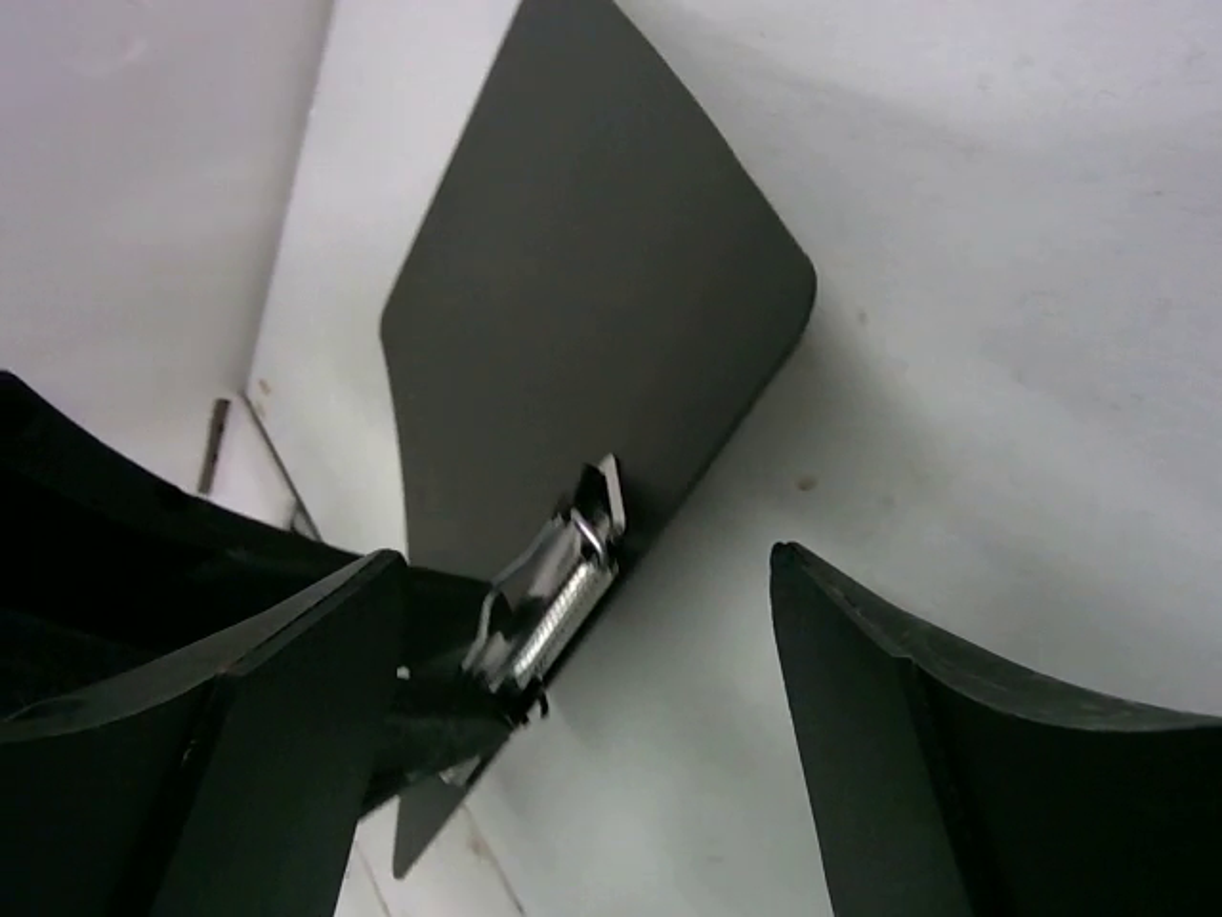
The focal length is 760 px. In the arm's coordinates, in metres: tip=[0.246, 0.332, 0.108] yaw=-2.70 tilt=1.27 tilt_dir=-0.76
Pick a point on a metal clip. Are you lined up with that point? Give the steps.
Metal clip: pixel (569, 558)
Going straight down, the gripper lands at: (588, 561)
Gap right in the picture ≈ -0.006 m
Gap up in the picture ≈ 0.001 m
Picture right, in the arm's axes = (cos(yaw), sin(yaw)) = (cos(-2.70), sin(-2.70)) = (-0.904, -0.427)
Picture up, in the arm's axes = (-sin(yaw), cos(yaw)) = (0.427, -0.904)
Move = gap right * picture right + gap up * picture up = -0.006 * (-0.904, -0.427) + 0.001 * (0.427, -0.904) = (0.006, 0.002) m
Goal = tip + move = (0.246, 0.332) + (0.006, 0.002) = (0.252, 0.334) m
Distance to move = sqrt(0.006^2 + 0.002^2) = 0.006 m
Lined up (within 0.02 m)? 0.006 < 0.02, so yes
